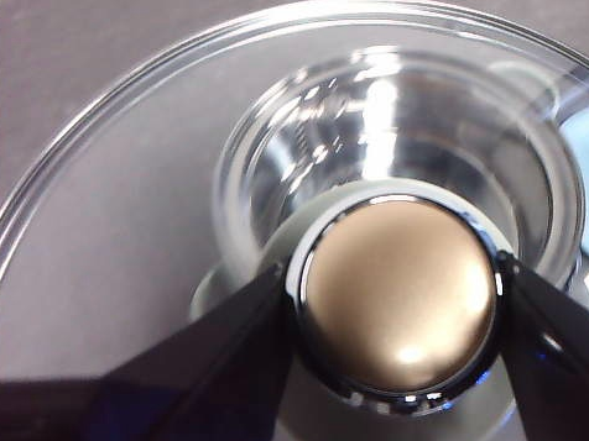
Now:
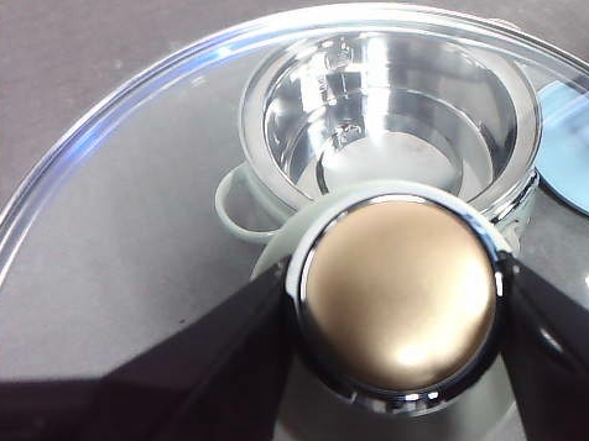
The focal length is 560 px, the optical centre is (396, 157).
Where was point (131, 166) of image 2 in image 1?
[88, 239]
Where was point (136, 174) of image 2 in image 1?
[94, 250]
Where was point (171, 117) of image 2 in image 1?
[133, 175]
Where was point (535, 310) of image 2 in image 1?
on the gripper
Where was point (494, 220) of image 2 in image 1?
hidden
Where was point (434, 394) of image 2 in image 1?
moved
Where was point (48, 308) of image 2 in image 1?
hidden
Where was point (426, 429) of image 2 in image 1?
moved
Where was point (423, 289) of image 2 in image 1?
moved
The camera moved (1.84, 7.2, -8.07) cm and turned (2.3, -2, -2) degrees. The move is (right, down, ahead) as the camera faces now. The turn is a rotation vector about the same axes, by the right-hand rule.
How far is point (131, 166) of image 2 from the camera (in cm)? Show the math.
In image 1: (88, 239)
Lens distortion: small
Corrected for the turn = (88, 239) rotated by (-2.3, 2, 2) degrees = (108, 250)
Shift in y = 250 - 166 = 84 px
Pixels from centre = 250 - 157 = 93 px
Depth = (focal length · move down - pixels from centre · move ahead) / shift = (560 · 7.2 - 93 · (-8.07)) / 84 = (4032 - (-750.51)) / 84 = 4782.51 / 84 = 56.9 cm
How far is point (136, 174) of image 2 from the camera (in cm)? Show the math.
In image 1: (94, 250)
Lens distortion: small
Corrected for the turn = (94, 250) rotated by (-2.3, 2, 2) degrees = (113, 261)
Shift in y = 261 - 174 = 87 px
Pixels from centre = 261 - 157 = 104 px
Depth = (focal length · move down - pixels from centre · move ahead) / shift = (560 · 7.2 - 104 · (-8.07)) / 87 = (4032 - (-839.28)) / 87 = 4871.28 / 87 = 56.0 cm
